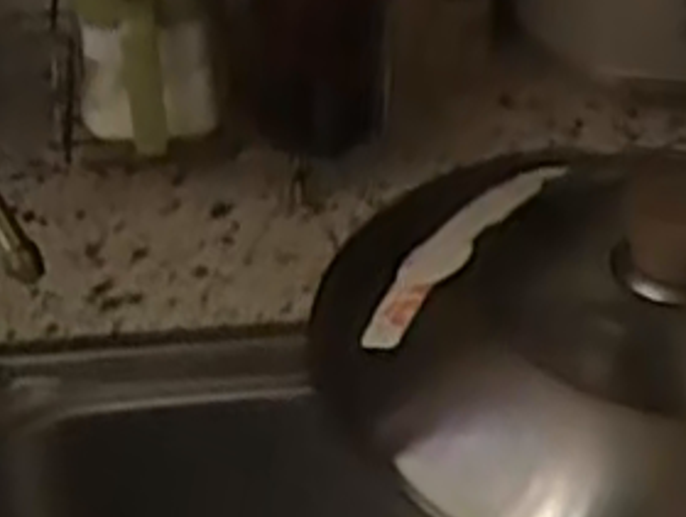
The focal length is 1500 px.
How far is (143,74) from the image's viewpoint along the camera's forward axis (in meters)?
0.737

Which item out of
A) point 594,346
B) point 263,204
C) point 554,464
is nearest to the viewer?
point 554,464

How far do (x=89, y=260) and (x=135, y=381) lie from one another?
91mm

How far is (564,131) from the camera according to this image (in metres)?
0.843

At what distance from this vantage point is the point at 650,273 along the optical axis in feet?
2.167

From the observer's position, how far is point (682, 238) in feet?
2.099

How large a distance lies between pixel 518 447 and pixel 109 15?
282 millimetres

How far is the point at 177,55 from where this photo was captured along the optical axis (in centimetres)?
74.0

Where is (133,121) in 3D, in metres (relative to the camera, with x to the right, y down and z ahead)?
(-0.106, -0.069, 0.759)

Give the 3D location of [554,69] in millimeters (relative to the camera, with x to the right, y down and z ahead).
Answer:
(123, -110, 872)

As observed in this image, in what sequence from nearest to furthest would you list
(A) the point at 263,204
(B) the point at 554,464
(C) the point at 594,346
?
(B) the point at 554,464
(C) the point at 594,346
(A) the point at 263,204

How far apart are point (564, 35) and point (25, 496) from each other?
0.394 m

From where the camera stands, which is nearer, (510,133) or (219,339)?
(219,339)

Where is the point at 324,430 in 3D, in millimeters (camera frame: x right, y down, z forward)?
(-9, 80, 704)

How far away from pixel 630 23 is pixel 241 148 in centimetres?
22.7

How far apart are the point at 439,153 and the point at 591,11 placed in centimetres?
11.5

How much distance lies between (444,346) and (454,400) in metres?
0.025

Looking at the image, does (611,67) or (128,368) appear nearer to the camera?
(128,368)

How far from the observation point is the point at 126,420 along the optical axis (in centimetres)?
70.1

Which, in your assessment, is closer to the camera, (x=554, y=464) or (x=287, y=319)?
(x=554, y=464)

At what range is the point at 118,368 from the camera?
27.84 inches

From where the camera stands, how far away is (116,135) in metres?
0.773

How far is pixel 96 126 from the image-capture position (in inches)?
30.70
